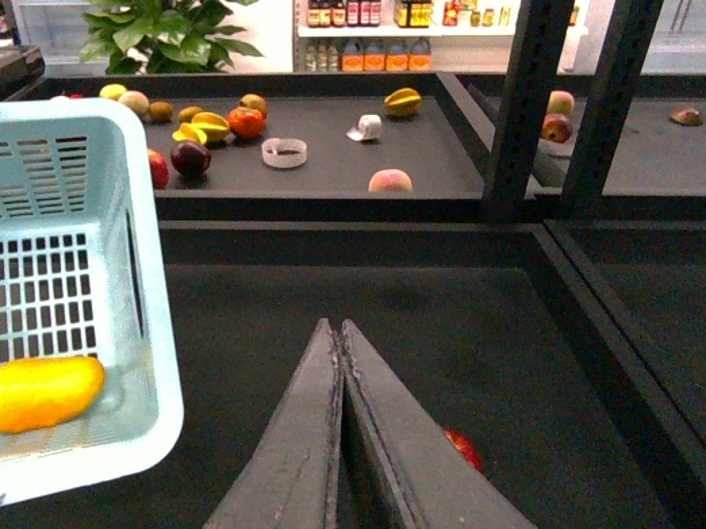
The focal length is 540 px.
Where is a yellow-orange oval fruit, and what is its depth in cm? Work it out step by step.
Pixel: (26, 394)
Endpoints: (25, 359), (39, 428)
Size in the image = sqrt((39 - 25)^2 + (428 - 359)^2) = 70 px
True size: about 6.3 cm
Distance from the camera = focal length * true size / size in the image = 540 * 6.3 / 70 = 48.6 cm
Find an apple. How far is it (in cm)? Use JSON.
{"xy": [161, 164], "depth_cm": 105.0}
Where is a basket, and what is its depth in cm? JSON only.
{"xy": [8, 245], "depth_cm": 55.9}
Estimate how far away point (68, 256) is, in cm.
57.6
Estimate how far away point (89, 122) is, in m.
0.441
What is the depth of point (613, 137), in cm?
79.0
